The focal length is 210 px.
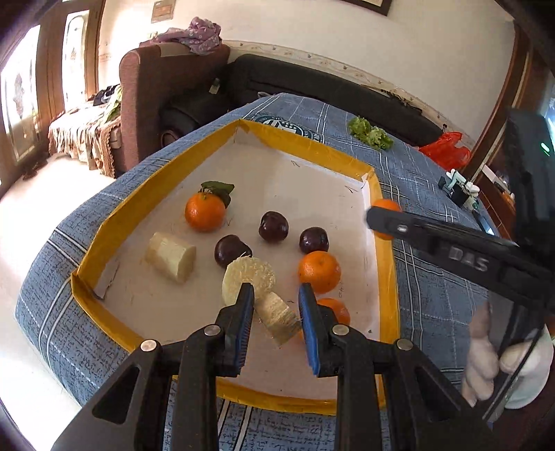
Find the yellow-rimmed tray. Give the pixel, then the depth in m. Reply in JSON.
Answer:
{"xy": [384, 278], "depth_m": 0.169}

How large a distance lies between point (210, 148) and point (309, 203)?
0.145 m

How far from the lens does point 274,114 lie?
0.442 metres

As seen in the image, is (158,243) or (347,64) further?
(347,64)

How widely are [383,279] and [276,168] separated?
7.87 inches

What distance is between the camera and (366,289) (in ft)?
0.620

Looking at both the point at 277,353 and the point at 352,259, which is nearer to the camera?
the point at 277,353

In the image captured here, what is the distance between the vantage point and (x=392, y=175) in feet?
1.270

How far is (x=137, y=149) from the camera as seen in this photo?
1042 mm

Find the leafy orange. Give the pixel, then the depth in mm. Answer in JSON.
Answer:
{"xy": [205, 212], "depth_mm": 172}

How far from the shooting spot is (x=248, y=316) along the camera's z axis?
0.094 metres

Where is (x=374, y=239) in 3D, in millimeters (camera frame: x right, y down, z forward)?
(108, 6, 217)

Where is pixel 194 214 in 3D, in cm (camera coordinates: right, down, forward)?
(-7.0, -1.6, 17.0)

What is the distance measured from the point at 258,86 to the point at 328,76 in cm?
50.8

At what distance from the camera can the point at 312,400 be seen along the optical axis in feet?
0.318

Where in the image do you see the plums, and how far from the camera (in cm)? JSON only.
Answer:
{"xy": [273, 226], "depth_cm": 18.8}

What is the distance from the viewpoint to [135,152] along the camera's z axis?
1.063 meters

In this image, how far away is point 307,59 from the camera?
1.239 m

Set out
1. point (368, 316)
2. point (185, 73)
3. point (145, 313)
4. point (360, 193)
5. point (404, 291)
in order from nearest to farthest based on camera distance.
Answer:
1. point (145, 313)
2. point (368, 316)
3. point (404, 291)
4. point (360, 193)
5. point (185, 73)

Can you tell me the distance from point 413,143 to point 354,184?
4.683 ft
